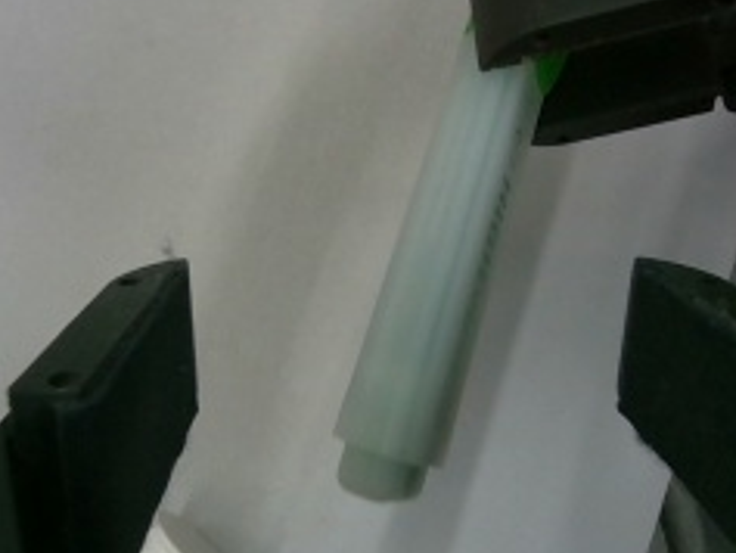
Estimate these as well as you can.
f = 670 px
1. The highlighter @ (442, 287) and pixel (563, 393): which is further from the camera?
pixel (563, 393)
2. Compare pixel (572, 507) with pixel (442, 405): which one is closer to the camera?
pixel (442, 405)
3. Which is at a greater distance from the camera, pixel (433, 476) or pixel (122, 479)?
pixel (433, 476)
